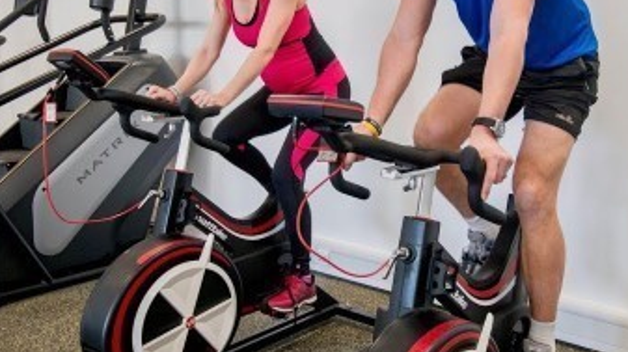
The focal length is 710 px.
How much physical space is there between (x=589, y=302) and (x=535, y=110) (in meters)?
1.04

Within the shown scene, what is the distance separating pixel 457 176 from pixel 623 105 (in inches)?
30.9

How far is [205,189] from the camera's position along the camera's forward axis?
13.9 ft

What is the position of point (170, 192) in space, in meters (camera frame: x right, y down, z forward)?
(-0.47, 0.05, 2.36)

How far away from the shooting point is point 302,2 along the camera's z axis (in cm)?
270

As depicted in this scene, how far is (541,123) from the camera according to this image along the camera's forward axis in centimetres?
196

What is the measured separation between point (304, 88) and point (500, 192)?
889mm

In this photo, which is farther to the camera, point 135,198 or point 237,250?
point 135,198

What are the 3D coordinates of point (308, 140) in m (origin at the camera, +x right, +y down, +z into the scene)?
(-0.02, -0.13, 2.50)

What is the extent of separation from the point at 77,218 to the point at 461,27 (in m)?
2.01

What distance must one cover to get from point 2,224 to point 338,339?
5.07 ft

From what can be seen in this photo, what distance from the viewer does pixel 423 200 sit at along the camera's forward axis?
1.57 metres

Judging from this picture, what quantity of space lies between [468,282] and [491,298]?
109 millimetres

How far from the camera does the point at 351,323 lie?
2.95 m

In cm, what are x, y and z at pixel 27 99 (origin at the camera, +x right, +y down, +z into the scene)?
(-219, -59, 546)

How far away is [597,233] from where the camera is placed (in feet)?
8.67

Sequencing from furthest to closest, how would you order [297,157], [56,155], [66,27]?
[66,27] > [56,155] > [297,157]

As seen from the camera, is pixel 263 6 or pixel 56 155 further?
pixel 56 155

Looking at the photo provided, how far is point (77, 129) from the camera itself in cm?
341

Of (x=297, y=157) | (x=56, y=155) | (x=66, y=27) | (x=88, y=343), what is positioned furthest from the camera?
(x=66, y=27)

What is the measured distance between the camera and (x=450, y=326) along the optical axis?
148 centimetres

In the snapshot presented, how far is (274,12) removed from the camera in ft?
8.37

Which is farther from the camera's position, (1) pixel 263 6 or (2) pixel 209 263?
(1) pixel 263 6
